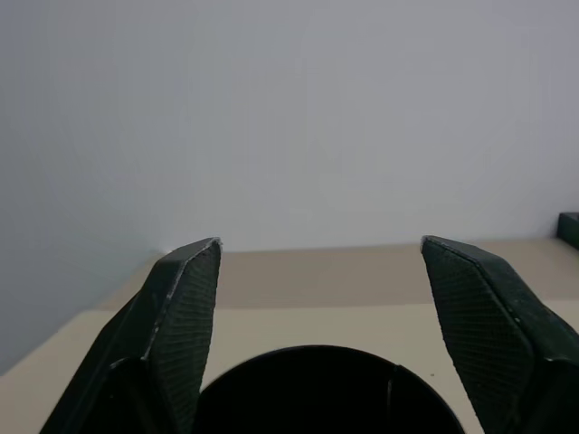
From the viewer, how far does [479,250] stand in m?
0.080

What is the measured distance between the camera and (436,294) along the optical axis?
0.097 metres

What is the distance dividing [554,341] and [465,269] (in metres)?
0.022

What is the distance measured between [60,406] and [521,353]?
7.7cm

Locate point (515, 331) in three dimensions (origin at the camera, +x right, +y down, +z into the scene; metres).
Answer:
(0.039, 0.020, 0.061)

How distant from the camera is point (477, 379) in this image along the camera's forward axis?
74mm

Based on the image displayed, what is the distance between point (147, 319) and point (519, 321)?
2.57 inches

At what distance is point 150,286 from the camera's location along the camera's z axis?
0.226 feet

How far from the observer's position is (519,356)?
0.198 ft

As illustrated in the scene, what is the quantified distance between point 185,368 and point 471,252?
0.066 m

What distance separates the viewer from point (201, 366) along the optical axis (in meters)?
0.082

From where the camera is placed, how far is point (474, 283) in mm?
74

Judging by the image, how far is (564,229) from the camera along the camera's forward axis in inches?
21.64

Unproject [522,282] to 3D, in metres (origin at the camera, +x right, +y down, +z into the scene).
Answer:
(0.045, 0.013, 0.068)

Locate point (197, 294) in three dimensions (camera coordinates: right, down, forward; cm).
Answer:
(-2.1, 1.7, 7.9)

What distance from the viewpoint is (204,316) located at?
84 millimetres
